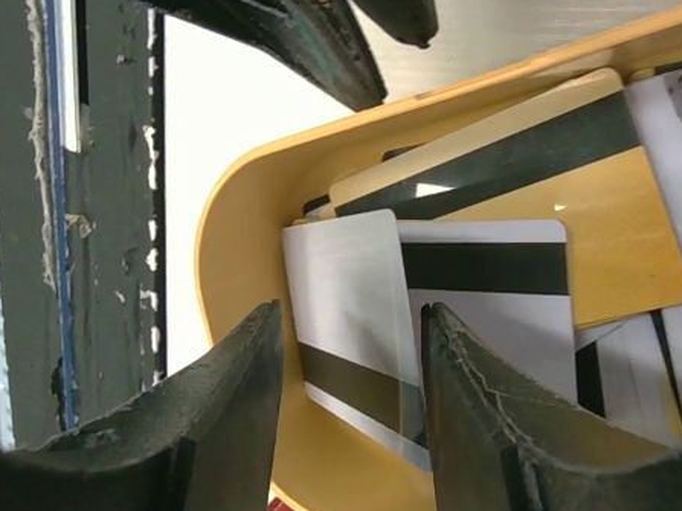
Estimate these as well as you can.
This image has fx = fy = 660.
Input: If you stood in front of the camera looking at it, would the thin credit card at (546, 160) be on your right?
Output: no
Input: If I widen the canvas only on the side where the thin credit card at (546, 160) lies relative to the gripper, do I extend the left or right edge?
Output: right
